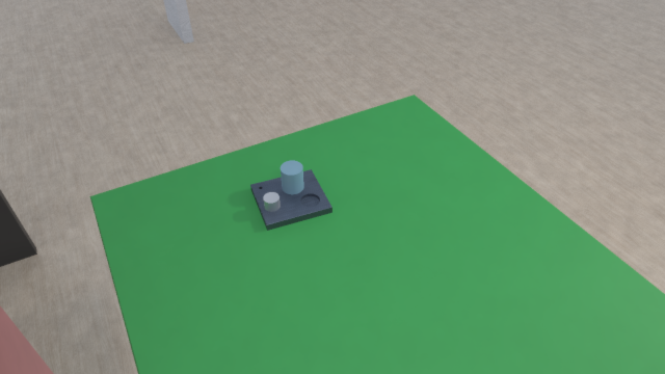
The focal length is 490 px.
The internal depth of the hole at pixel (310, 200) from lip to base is 0.6 cm.
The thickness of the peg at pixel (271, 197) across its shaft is 2.6 cm.
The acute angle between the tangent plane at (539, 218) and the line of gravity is 90 degrees.
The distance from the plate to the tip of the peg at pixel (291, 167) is 4.3 cm.
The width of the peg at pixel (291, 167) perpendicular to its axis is 3.8 cm.
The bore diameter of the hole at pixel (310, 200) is 3.2 cm.
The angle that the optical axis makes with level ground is 42 degrees.
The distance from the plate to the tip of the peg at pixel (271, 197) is 1.9 cm.
